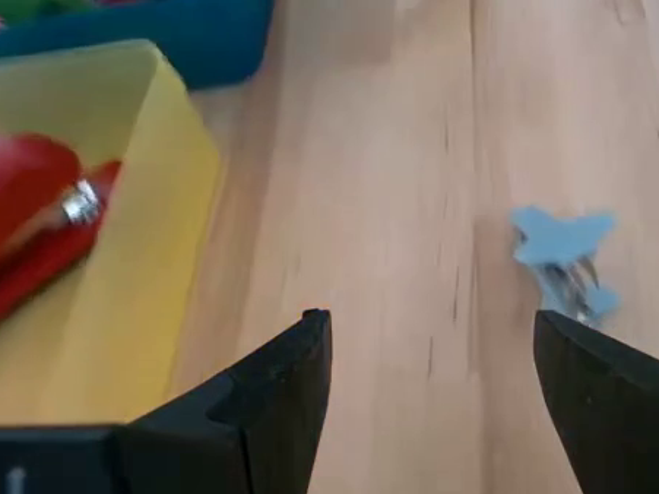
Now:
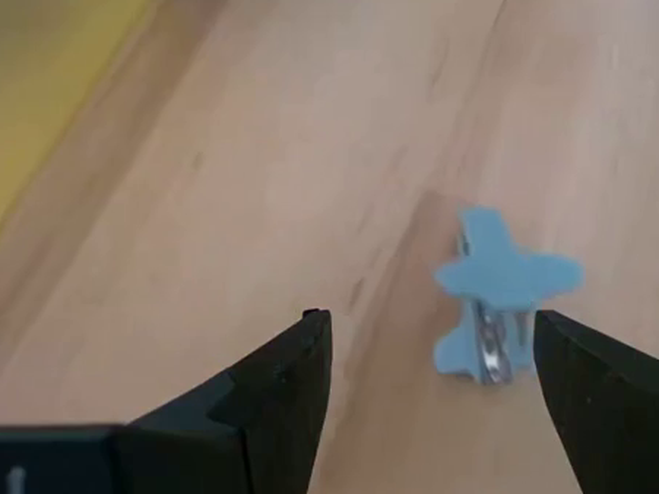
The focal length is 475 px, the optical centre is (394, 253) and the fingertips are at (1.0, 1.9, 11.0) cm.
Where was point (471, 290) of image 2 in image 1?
[542, 260]
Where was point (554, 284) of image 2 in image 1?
[598, 232]
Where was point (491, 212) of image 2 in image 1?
[529, 206]
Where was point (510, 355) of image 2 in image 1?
[593, 305]
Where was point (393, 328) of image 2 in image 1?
[493, 320]
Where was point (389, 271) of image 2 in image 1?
[473, 280]
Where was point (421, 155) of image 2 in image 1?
[460, 192]
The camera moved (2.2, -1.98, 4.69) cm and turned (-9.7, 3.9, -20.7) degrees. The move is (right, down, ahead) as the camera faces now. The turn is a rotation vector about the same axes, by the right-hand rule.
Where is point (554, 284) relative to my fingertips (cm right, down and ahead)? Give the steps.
In image 1: (598, 232)
Lens distortion: small
Without the rotation = (598, 232) rotated by (9.7, -3.9, 20.7) degrees = (572, 221)
Disparity in y = 221 − 284 = -63 px
Pixels from centre = 221 − 253 = -32 px
Depth = (focal length × move down − pixels from centre × move ahead) / disparity = (475 × (-1.98) − (-32) × 4.69) / (-63) = (-940.5 − (-150.08)) / (-63) = -790.42 / (-63) = 12.5 cm
Right of the camera = (x − centre x) × depth / focal length = (554 − 394) × 12.5 / 475 = 4.2 cm
Down from the camera = (y − centre y) × depth / focal length = (284 − 253) × 12.5 / 475 = 0.8 cm
From the fingertips = (right, down, depth) − fingertips = (4.2, 0.8, 12.5) − (1.0, 1.9, 11.0) = (3.2, -1.1, 1.5) cm
Between the fingers? no
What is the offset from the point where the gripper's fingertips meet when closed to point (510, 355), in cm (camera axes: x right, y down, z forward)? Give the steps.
In image 1: (593, 305)
Lens distortion: small
Without the rotation = (593, 305) rotated by (9.7, -3.9, 20.7) degrees = (538, 284)
Disparity in y = 284 − 355 = -71 px
Pixels from centre = 284 − 253 = 31 px
Depth = (focal length × move down − pixels from centre × move ahead) / disparity = (475 × (-1.98) − 31 × 4.69) / (-71) = (-940.5 − 145.39) / (-71) = -1085.89 / (-71) = 15.3 cm
Right of the camera = (x − centre x) × depth / focal length = (510 − 394) × 15.3 / 475 = 3.7 cm
Down from the camera = (y − centre y) × depth / focal length = (355 − 253) × 15.3 / 475 = 3.3 cm
From the fingertips = (right, down, depth) − fingertips = (3.7, 3.3, 15.3) − (1.0, 1.9, 11.0) = (2.7, 1.4, 4.3) cm
Between the fingers? no
